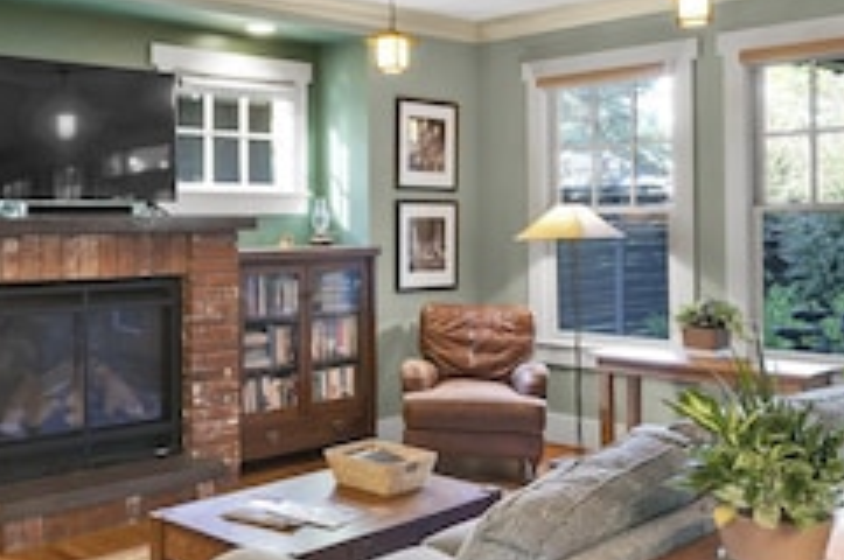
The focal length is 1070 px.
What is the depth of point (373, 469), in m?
3.654
